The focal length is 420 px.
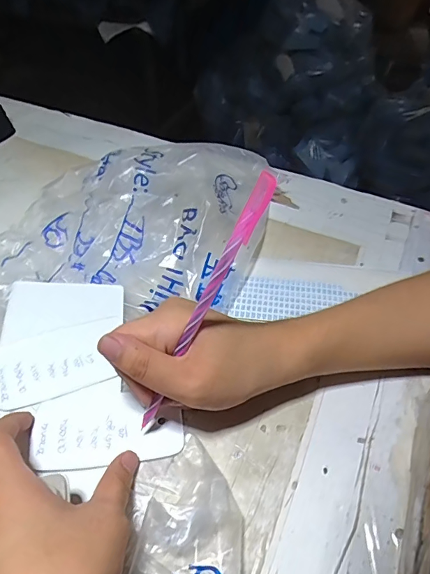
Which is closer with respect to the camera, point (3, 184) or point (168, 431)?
point (168, 431)

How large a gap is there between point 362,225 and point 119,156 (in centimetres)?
27.1

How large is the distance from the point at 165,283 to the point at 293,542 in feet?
0.741

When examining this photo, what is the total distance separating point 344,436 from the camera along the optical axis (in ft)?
0.971

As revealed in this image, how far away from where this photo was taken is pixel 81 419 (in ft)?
0.985

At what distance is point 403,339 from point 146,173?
0.900 ft

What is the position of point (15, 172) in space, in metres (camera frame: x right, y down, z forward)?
(-0.253, -0.146, 0.531)

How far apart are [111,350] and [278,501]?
0.465 ft

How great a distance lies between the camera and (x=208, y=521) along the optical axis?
245 mm

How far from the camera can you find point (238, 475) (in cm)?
27.6

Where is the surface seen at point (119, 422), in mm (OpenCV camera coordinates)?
(-69, 98, 301)

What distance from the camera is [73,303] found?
0.352 metres

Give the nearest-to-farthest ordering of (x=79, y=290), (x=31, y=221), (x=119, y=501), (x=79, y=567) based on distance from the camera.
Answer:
(x=79, y=567)
(x=119, y=501)
(x=79, y=290)
(x=31, y=221)

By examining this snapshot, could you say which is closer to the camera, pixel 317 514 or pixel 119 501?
pixel 119 501

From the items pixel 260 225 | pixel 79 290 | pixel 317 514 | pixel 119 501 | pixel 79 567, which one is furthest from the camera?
pixel 260 225

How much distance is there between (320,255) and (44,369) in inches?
10.90

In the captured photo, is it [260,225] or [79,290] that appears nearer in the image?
[79,290]

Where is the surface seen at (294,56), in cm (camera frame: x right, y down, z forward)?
(33.1, -95.2, 172.7)

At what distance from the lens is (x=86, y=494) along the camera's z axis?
0.879 ft

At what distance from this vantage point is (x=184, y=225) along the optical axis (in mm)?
399

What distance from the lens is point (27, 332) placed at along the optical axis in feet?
1.080

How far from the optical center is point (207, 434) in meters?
0.298

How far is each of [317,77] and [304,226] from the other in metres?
1.575
